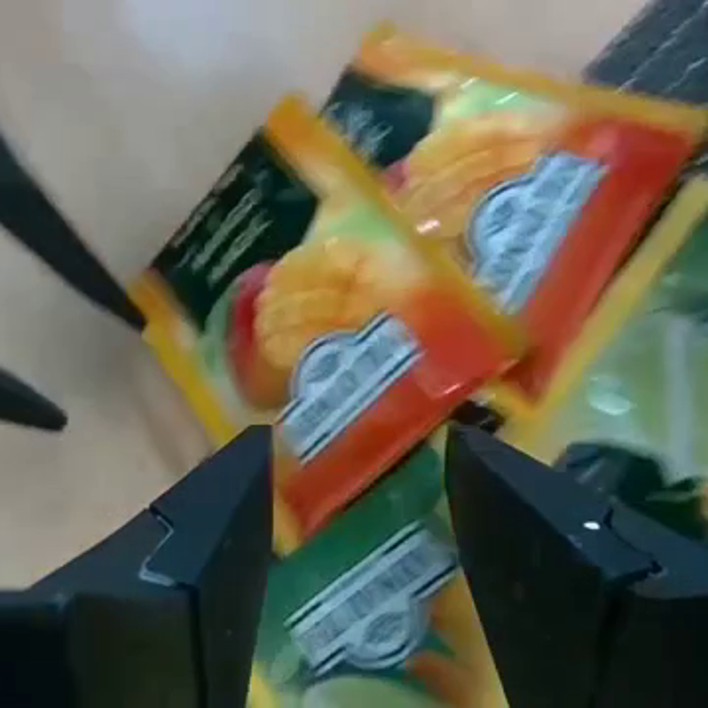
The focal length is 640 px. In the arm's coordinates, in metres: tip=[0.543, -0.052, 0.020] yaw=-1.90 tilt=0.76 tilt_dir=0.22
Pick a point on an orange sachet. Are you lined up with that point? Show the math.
Orange sachet: at (386, 345)
Going straight down, the gripper lands at: (396, 465)
Offset right in the picture: about 0.000 m
Offset up in the picture: about 0.023 m
Picture right, in the arm's axes = (cos(yaw), sin(yaw)) = (cos(-1.90), sin(-1.90)) = (-0.323, -0.946)
Picture up, in the arm's axes = (-sin(yaw), cos(yaw)) = (0.946, -0.323)
Move = offset right * picture right + offset up * picture up = 0.000 * (-0.323, -0.946) + 0.023 * (0.946, -0.323) = (0.022, -0.007) m
Goal = tip + move = (0.543, -0.052) + (0.022, -0.007) = (0.565, -0.059) m
Distance to move = sqrt(0.022^2 + (-0.007)^2) = 0.023 m
Lined up (within 0.02 m)? 0.023 >= 0.02, so no
